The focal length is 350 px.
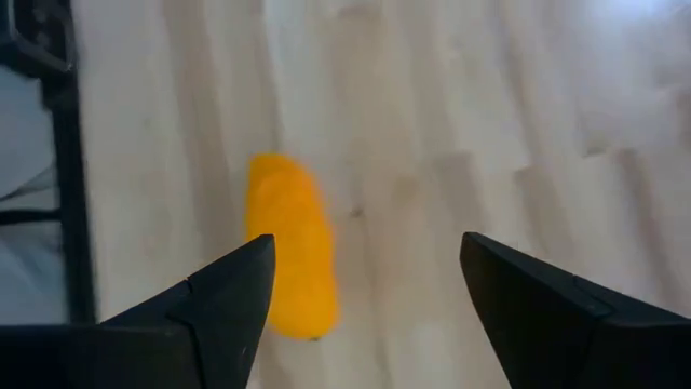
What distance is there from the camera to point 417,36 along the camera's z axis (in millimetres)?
275

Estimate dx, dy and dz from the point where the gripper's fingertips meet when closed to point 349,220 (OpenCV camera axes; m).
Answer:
(-0.006, 0.002, 0.142)

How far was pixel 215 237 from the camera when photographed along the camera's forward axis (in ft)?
0.80

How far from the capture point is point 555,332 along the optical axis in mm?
68

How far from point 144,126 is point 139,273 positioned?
0.10m

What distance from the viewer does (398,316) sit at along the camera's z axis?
0.799ft

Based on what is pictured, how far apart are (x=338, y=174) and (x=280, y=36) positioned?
11.6 centimetres

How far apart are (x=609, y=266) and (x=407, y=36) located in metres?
0.23

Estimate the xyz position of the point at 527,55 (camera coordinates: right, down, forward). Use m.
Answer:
(0.146, -0.108, 0.277)

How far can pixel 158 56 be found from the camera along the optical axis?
262mm

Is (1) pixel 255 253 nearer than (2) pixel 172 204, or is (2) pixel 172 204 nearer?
(1) pixel 255 253

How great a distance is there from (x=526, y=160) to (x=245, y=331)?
250 millimetres

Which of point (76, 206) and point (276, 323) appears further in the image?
point (76, 206)

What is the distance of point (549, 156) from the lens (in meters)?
0.27

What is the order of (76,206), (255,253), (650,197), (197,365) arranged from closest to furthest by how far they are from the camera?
(197,365), (255,253), (76,206), (650,197)

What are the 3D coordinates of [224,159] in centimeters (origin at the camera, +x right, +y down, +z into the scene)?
(-8.6, -2.4, 25.3)

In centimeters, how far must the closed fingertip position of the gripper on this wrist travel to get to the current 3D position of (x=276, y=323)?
12.3

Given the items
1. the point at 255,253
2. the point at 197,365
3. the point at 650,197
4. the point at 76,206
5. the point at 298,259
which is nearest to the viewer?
the point at 197,365

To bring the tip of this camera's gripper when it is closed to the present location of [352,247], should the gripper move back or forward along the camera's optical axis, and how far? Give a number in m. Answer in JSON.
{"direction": "forward", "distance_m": 0.140}

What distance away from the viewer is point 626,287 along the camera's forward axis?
0.25 metres

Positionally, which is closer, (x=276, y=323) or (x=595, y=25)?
(x=276, y=323)

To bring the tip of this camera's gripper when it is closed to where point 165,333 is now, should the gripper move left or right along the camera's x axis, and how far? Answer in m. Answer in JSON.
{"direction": "left", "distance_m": 0.037}

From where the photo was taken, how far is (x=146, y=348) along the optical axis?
4.7 cm

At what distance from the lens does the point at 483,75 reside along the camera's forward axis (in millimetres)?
273

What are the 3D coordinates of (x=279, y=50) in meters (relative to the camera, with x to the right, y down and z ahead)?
(-0.049, -0.108, 0.267)

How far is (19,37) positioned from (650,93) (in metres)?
0.44

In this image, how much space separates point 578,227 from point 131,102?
1.119 ft
